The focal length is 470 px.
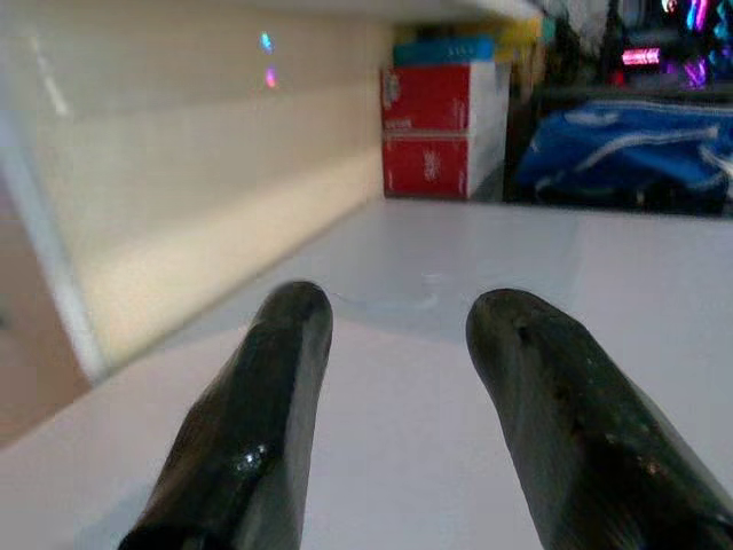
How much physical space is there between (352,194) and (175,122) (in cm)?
36.0

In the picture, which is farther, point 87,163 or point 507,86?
point 507,86

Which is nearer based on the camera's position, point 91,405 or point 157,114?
point 91,405

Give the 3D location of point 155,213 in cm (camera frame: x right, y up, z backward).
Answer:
(-18.7, 5.0, -41.1)

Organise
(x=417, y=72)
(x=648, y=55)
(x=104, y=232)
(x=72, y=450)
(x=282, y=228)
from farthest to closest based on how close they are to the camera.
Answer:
1. (x=648, y=55)
2. (x=417, y=72)
3. (x=282, y=228)
4. (x=104, y=232)
5. (x=72, y=450)

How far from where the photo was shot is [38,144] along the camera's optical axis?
320mm

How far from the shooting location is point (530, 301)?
87 mm

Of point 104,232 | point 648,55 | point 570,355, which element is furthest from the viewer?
point 648,55

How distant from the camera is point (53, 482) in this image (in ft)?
0.853

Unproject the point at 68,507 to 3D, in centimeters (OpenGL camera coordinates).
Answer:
(-15.6, -12.4, -24.3)

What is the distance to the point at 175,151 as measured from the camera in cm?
42.3

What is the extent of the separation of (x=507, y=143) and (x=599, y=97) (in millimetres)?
250

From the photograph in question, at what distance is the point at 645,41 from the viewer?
3.332 feet

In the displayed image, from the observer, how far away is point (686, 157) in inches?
25.43

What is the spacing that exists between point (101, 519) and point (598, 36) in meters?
1.243

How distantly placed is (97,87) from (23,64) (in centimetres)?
5.0

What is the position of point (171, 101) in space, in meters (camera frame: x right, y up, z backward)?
(-0.173, 0.149, -0.411)

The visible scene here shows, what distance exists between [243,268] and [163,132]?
17.1 centimetres

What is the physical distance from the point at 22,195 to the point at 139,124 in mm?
110

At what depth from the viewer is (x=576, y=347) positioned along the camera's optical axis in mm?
70

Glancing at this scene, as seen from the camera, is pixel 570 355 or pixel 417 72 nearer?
pixel 570 355

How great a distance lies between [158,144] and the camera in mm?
405

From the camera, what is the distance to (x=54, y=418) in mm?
310
